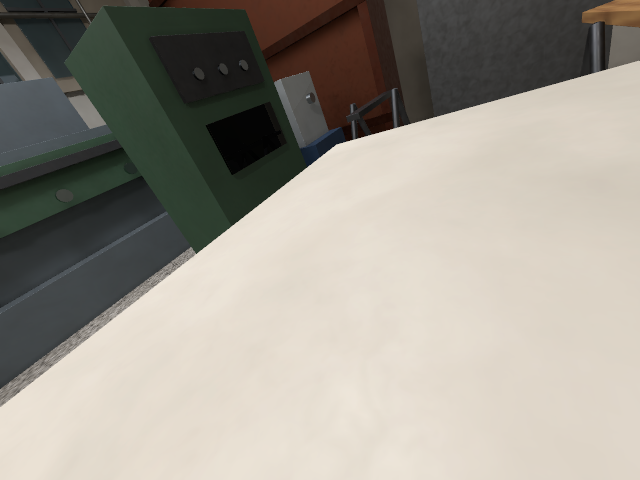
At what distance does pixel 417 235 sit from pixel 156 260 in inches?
124.88

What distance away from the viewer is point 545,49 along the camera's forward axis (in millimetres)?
2076

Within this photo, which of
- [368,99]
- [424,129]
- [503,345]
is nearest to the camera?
[503,345]

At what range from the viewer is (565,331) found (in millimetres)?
158

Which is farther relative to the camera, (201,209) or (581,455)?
(201,209)

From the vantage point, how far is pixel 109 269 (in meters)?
2.532

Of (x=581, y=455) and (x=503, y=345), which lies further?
(x=503, y=345)

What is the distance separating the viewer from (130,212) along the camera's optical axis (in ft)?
9.392

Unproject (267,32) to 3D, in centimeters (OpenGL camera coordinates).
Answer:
(-63.8, 252.1, -329.1)

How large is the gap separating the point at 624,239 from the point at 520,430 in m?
0.169

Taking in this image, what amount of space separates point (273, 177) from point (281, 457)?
2.267 metres

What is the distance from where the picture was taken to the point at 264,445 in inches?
6.46

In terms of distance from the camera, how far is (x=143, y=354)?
0.948ft

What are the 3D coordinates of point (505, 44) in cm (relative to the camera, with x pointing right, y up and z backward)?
(147.9, 155.9, -216.0)

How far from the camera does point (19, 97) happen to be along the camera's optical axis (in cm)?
233.8

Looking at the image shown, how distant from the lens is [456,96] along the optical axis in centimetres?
250.0

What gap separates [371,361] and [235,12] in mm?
2647

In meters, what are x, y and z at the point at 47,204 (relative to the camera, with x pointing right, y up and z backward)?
(-2.270, 0.296, -2.257)

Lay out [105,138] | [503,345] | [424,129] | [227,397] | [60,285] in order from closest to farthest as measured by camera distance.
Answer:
[503,345], [227,397], [424,129], [60,285], [105,138]

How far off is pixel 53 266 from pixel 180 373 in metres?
3.062

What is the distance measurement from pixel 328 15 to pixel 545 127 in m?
3.284

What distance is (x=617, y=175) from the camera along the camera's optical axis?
25.9 cm
